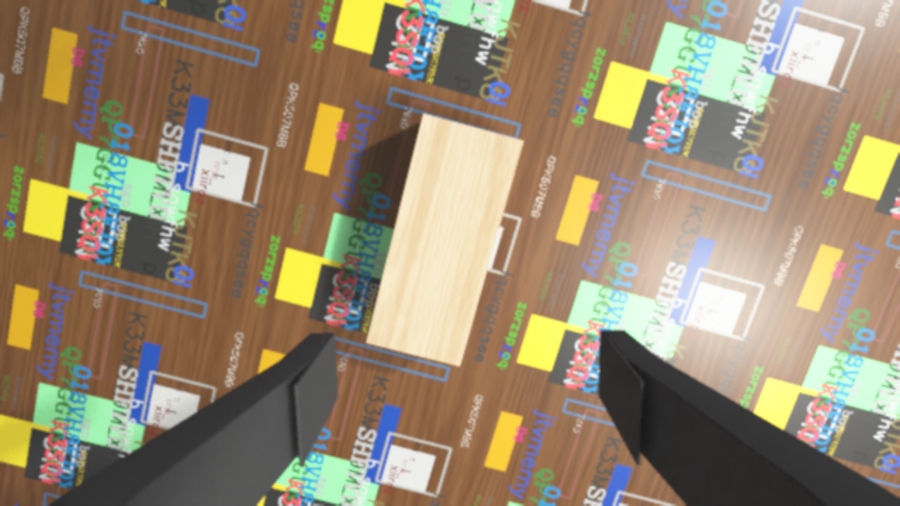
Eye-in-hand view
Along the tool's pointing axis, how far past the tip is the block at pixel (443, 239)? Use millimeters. about 150mm
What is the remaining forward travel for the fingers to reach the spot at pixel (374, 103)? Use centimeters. about 19.8cm
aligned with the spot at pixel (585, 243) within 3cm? no
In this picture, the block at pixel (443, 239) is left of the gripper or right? left
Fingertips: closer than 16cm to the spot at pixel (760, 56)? no
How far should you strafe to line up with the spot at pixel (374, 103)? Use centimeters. left: 5.3cm
